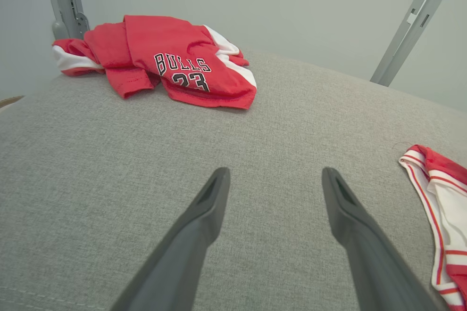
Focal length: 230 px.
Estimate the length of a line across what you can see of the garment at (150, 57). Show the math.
Physical size: about 23.4 cm
Edge pixels: (53, 47), (245, 67)
Size in pixels = sqrt((245 - 53)^2 + (67 - 47)^2) = 193 px
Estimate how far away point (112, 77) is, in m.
0.253
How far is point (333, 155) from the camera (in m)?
0.258
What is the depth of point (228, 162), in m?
0.220
